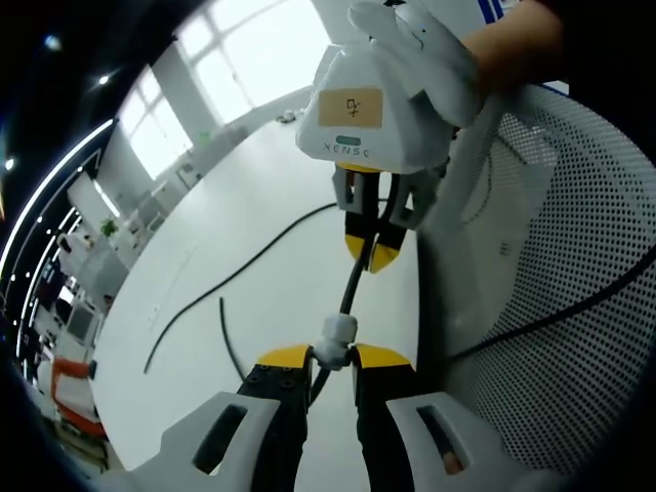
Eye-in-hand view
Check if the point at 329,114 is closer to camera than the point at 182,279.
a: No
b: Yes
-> b
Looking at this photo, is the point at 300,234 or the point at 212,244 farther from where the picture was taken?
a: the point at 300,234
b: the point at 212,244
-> b
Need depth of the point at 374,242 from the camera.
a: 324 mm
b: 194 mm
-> b
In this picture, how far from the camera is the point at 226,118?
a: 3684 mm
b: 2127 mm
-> b
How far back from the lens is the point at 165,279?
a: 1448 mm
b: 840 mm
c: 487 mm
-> c
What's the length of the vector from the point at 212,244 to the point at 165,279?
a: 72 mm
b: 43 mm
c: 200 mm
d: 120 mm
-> c
